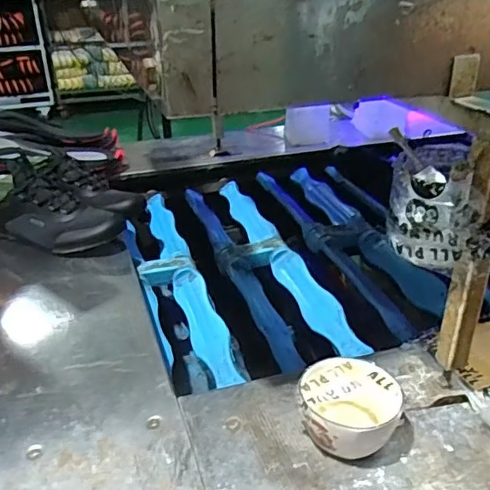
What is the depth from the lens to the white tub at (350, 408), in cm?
56.2
